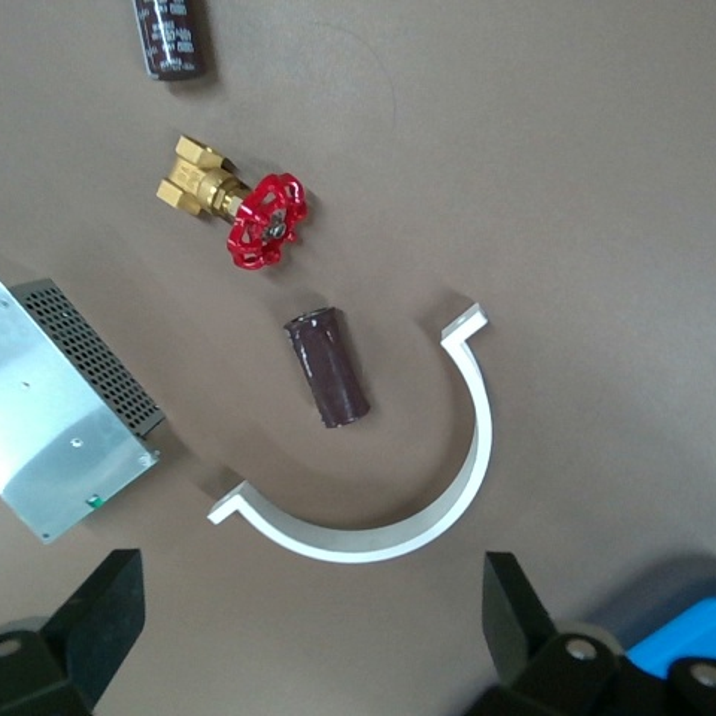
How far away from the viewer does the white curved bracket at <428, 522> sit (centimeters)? It's roughly 33.4 centimeters from the lens.
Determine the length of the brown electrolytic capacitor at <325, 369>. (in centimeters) It's about 6.2 centimeters long.
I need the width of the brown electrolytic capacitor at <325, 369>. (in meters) 0.026 meters, roughly.
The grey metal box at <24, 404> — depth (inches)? Somewhere near 12.7 inches.
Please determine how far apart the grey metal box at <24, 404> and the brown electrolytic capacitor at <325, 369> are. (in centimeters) approx 17.1 centimeters
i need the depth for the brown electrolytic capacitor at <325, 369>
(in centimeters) Maybe 30.8 centimeters.
